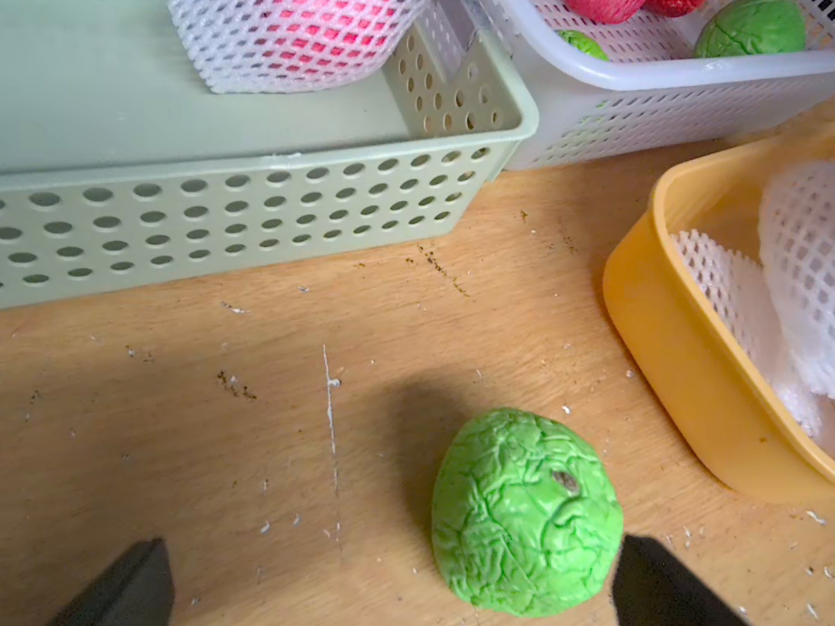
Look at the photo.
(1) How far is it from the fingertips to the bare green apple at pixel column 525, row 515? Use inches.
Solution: 3.4
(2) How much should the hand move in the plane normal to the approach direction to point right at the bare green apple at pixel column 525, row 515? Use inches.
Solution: 1.8 right / 2.0 down
